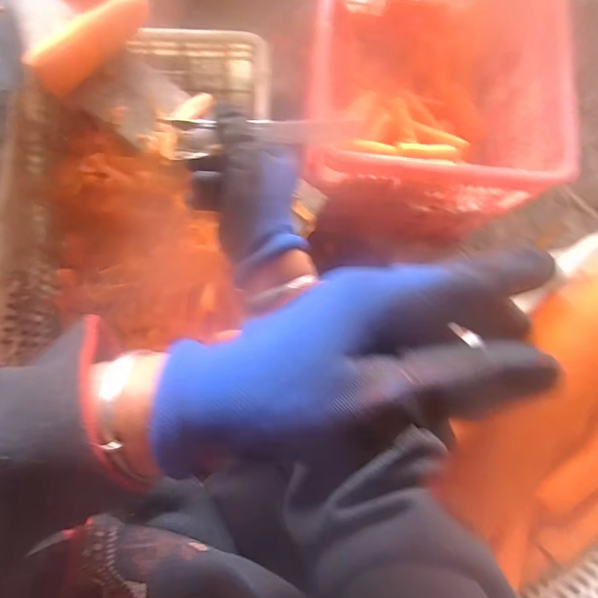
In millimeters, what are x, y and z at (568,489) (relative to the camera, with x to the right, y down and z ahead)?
(356, 254, 640)

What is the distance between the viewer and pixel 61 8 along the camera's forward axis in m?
0.557

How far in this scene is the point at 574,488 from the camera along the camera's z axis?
64.1cm

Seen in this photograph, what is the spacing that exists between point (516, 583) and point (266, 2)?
1143 millimetres

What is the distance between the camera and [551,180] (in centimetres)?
60.2

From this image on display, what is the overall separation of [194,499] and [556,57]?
743 millimetres

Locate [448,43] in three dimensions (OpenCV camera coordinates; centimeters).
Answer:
(29.1, -51.5, 86.8)

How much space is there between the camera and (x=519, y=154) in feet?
2.340

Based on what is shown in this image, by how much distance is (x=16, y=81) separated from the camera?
51.7 cm

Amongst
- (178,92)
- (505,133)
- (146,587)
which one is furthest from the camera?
(505,133)

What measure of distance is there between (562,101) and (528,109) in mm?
70

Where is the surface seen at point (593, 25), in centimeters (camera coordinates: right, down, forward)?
(57.1, -54.5, 89.1)

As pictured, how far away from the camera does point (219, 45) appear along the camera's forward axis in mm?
590

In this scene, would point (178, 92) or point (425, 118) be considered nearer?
point (178, 92)

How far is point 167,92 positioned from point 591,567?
0.825 metres

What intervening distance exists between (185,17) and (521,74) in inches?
27.10

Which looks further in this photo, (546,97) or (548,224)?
(548,224)

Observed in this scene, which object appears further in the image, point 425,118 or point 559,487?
point 425,118

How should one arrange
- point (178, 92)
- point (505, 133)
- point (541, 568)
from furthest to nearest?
point (505, 133) > point (541, 568) > point (178, 92)

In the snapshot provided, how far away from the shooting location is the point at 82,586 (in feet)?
0.679

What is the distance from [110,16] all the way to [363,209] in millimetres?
474

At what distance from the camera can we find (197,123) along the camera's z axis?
34.9 cm

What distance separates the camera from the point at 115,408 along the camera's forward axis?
6.40 inches
